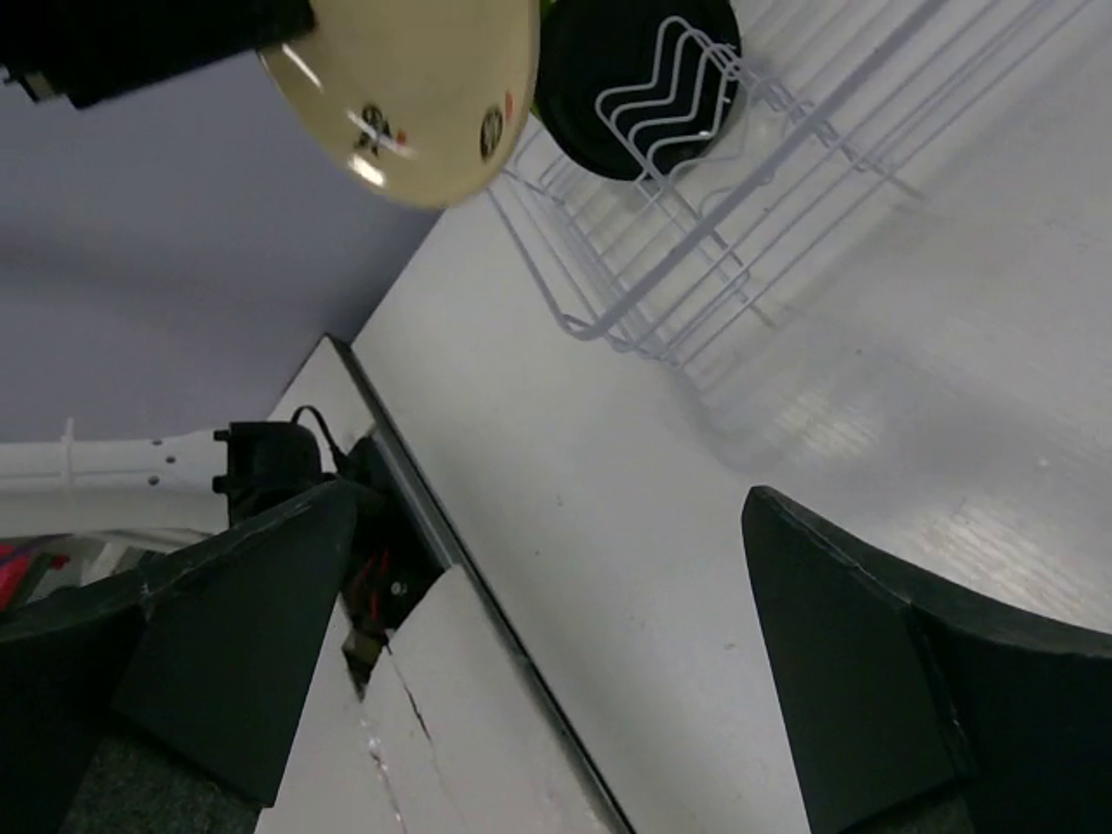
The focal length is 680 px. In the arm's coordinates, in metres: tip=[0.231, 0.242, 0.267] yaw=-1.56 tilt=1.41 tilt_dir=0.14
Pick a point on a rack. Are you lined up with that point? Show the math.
Rack: at (805, 174)
Where the gripper would land if lowered straight down: (894, 651)
Offset right in the image ~ 0.010 m (as if seen from straight overhead; perspective puts the point's pixel left of the landing spot)
Offset up in the image ~ 0.300 m
Image right, in the arm's axes = (cos(yaw), sin(yaw)) = (cos(-1.56), sin(-1.56)) = (0.011, -1.000)
Image up, in the arm's axes = (-sin(yaw), cos(yaw)) = (1.000, 0.011)
Move = offset right * image right + offset up * image up = 0.010 * (0.011, -1.000) + 0.300 * (1.000, 0.011) = (0.300, -0.007) m
New position = tip + move = (0.231, 0.242) + (0.300, -0.007) = (0.531, 0.235) m
Distance to move = sqrt(0.300**2 + (-0.007)**2) = 0.300 m
Lined up (within 0.02 m)? 0.300 >= 0.02, so no
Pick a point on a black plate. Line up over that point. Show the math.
Black plate: at (596, 44)
Where the gripper would land if lowered straight down: (894, 651)
Offset right in the image ~ -0.077 m
Offset up in the image ~ 0.388 m
Image right, in the arm's axes = (cos(yaw), sin(yaw)) = (cos(-1.56), sin(-1.56)) = (0.011, -1.000)
Image up, in the arm's axes = (-sin(yaw), cos(yaw)) = (1.000, 0.011)
Move = offset right * image right + offset up * image up = -0.077 * (0.011, -1.000) + 0.388 * (1.000, 0.011) = (0.387, 0.081) m
New position = tip + move = (0.231, 0.242) + (0.387, 0.081) = (0.618, 0.323) m
Distance to move = sqrt(0.387**2 + 0.081**2) = 0.395 m
Lined up already (within 0.02 m)? 0.395 >= 0.02, so no
